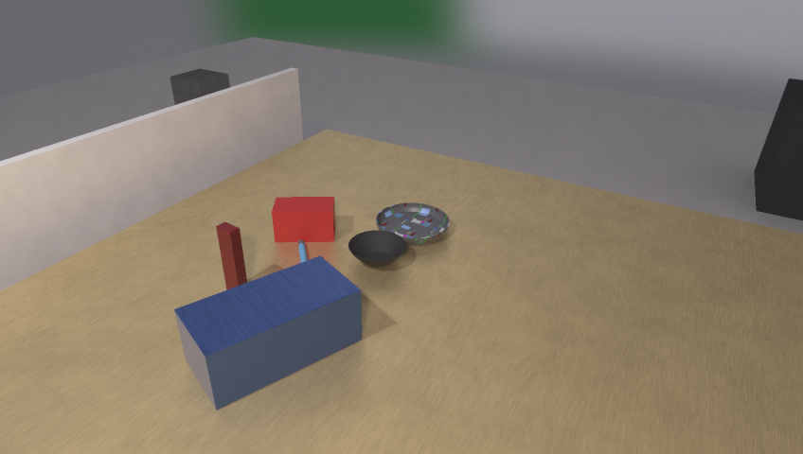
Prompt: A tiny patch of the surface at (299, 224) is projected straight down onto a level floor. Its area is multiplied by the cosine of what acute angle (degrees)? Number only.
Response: 90

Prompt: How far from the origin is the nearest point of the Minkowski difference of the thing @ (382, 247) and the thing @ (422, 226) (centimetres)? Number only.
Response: 1

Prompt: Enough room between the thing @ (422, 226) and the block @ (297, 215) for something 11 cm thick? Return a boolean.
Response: False

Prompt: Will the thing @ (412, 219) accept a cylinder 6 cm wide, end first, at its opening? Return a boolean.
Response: True

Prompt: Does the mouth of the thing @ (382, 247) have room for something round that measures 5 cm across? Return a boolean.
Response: True

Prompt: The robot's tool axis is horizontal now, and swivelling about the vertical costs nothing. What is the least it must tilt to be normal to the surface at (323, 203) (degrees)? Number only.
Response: 90

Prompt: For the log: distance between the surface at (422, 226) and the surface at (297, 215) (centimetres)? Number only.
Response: 22

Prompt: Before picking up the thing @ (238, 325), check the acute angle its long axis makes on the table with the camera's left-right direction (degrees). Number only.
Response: 38

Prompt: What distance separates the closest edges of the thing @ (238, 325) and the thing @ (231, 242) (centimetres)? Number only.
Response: 8

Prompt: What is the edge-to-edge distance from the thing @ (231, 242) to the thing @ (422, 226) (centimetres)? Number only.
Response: 24

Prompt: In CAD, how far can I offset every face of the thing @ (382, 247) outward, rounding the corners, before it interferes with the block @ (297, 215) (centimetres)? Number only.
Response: 5

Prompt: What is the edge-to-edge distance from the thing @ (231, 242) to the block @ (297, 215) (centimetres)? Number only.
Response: 13

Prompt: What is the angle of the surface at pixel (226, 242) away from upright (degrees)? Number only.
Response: 1

